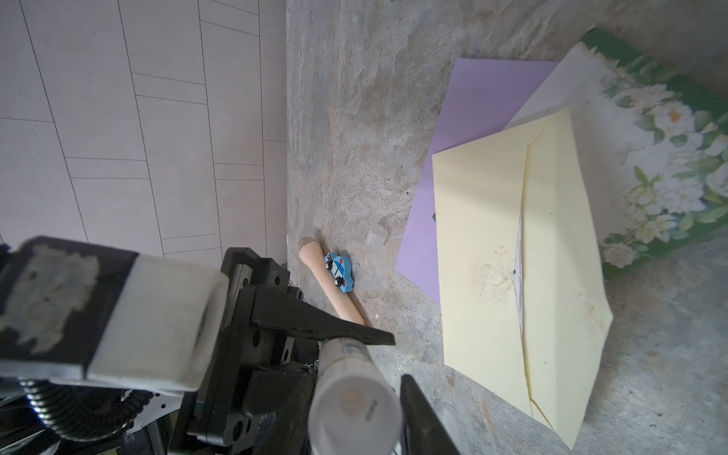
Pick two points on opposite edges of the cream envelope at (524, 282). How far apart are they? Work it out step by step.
True span ≈ 21.8 cm
Edge pixels: (514, 127), (533, 417)
Span in pixels = √((533 - 514)² + (417 - 127)²) = 291 px
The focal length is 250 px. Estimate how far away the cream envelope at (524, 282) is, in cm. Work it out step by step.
Distance = focal length × true span / span in pixels = 250 × 21.8 / 291 = 18.7 cm
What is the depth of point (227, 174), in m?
0.659
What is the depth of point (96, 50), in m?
0.483
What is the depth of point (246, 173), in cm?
68.0
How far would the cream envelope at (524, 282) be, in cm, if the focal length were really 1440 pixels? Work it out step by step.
Distance = focal length × true span / span in pixels = 1440 × 21.8 / 291 = 107.9 cm
